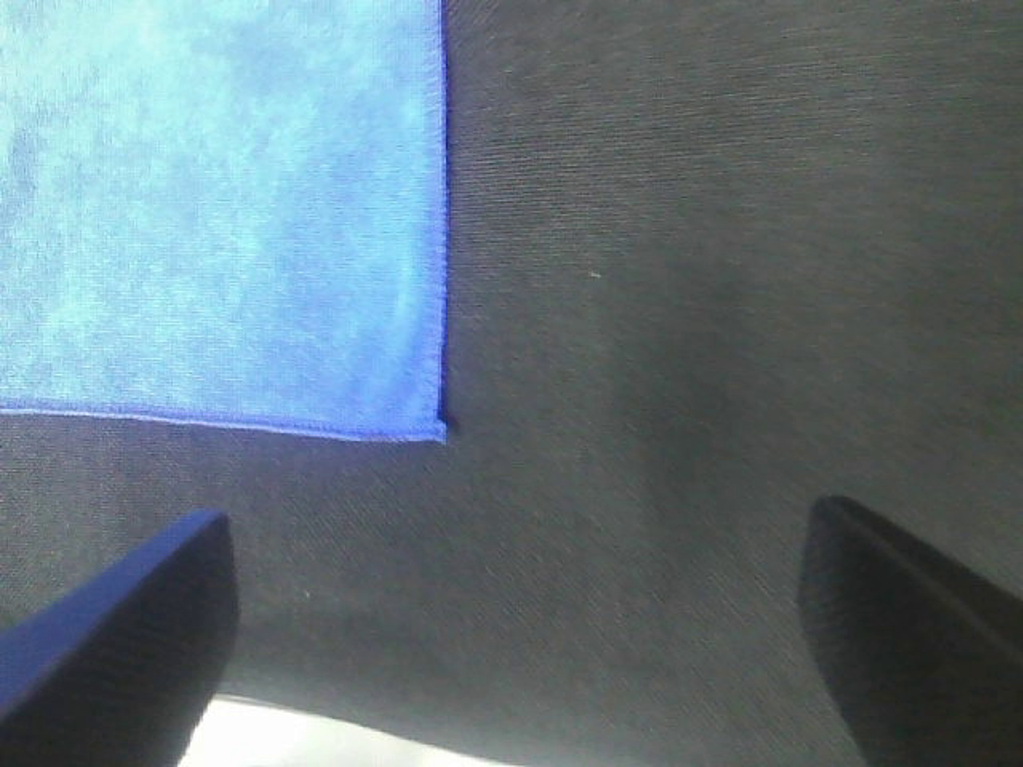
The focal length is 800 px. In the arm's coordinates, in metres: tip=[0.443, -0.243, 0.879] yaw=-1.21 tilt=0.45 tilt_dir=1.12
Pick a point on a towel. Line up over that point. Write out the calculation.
Towel: pixel (221, 168)
Spot straight below the gripper: (631, 444)
Offset right in the picture ~ -0.137 m
Offset up in the picture ~ 0.087 m
Picture right, in the arm's axes = (cos(yaw), sin(yaw)) = (cos(-1.21), sin(-1.21)) = (0.353, -0.936)
Picture up, in the arm's axes = (-sin(yaw), cos(yaw)) = (0.936, 0.353)
Move = offset right * picture right + offset up * picture up = -0.137 * (0.353, -0.936) + 0.087 * (0.936, 0.353) = (0.033, 0.159) m
New position = tip + move = (0.443, -0.243) + (0.033, 0.159) = (0.476, -0.084) m
Length of the move = sqrt(0.033**2 + 0.159**2) = 0.162 m
Lined up before the move (within 0.02 m)? 0.162 >= 0.02, so no
